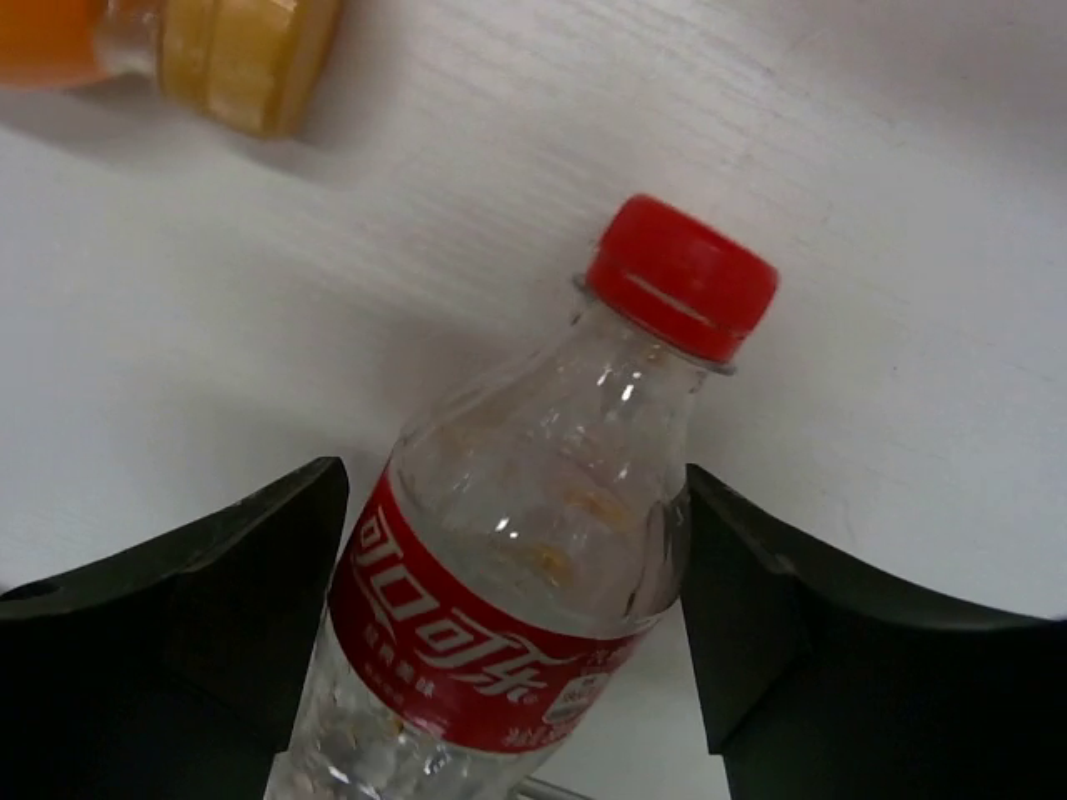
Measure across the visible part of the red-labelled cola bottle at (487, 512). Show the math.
Real size ≈ 5.9 cm
Endpoints: (387, 463), (673, 603)
Apparent size = sqrt((673 - 387)^2 + (603 - 463)^2) = 318 px
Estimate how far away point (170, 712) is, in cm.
7.8
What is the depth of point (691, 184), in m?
0.13
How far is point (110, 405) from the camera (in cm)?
16.7
